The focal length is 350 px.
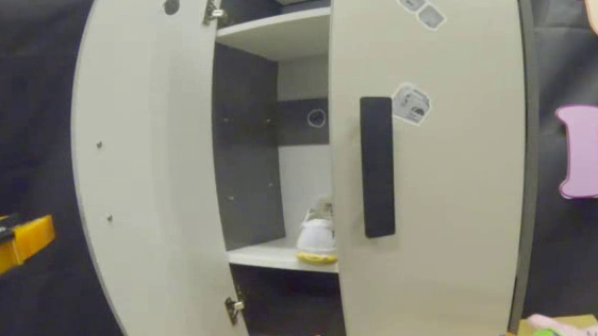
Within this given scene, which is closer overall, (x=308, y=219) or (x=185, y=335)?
(x=185, y=335)

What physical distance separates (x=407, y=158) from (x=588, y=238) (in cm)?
80.5

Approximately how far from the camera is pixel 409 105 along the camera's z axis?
36.3 centimetres

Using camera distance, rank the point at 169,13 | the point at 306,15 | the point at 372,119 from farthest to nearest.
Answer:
the point at 306,15 → the point at 169,13 → the point at 372,119

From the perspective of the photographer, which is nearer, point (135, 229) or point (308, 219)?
point (135, 229)

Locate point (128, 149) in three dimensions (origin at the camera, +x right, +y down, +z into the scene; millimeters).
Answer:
(-218, -33, 389)

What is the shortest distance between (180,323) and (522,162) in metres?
0.542

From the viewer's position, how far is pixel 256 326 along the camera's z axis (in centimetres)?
62.9

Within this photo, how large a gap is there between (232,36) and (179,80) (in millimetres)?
156

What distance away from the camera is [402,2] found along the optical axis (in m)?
0.353

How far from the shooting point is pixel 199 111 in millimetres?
534

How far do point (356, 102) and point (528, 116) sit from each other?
0.223 m

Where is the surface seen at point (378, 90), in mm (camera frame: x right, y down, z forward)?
(82, -97, 361)

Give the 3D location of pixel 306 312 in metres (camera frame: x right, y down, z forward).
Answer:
(0.002, 0.358, 0.702)

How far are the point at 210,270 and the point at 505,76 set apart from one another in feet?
1.774

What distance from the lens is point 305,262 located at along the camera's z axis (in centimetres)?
52.3

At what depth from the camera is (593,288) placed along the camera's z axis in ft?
2.244

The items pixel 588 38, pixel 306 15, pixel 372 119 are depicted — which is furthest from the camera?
pixel 588 38

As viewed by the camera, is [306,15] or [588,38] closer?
[306,15]

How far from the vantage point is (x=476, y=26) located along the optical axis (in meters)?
0.351

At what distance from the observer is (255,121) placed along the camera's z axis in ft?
2.361

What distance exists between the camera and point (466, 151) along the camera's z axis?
0.367 meters

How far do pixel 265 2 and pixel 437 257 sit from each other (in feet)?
2.288
